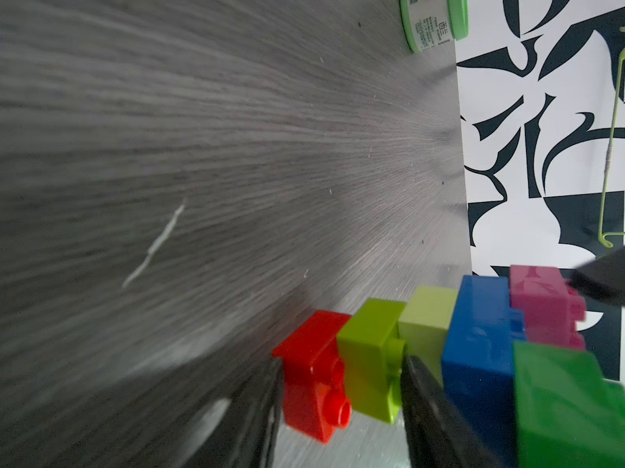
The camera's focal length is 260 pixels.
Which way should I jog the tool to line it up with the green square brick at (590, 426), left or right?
right

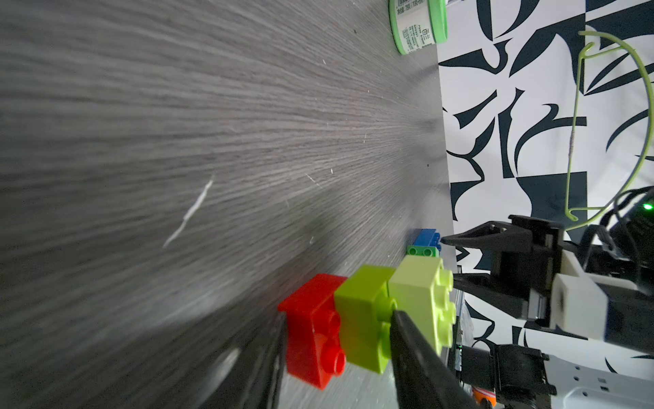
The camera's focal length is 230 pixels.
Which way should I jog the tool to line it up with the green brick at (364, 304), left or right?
right

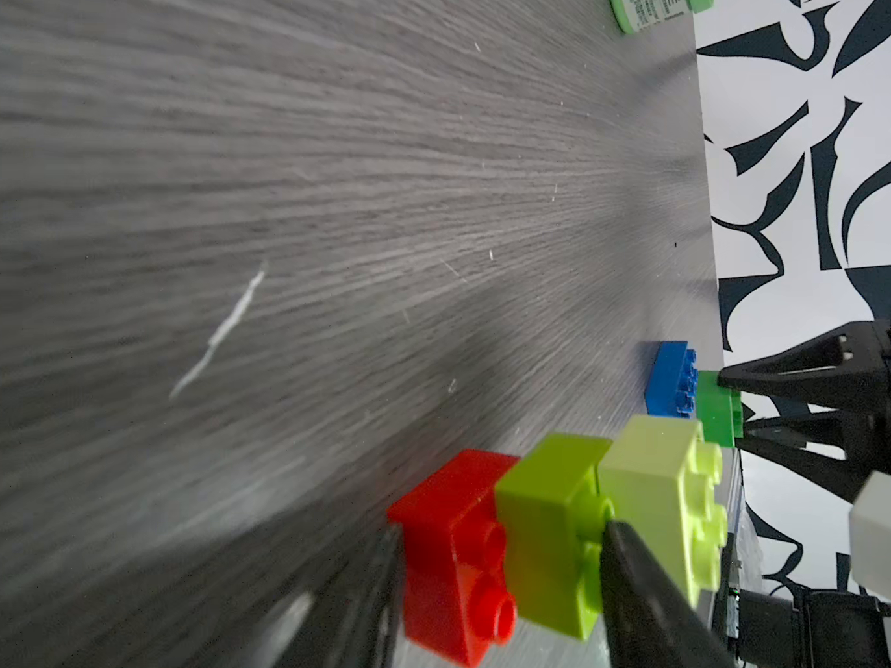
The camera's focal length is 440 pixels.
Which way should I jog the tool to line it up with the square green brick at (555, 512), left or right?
right

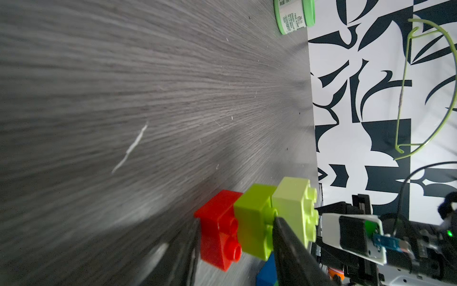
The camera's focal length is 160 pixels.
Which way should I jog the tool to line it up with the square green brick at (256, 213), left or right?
right

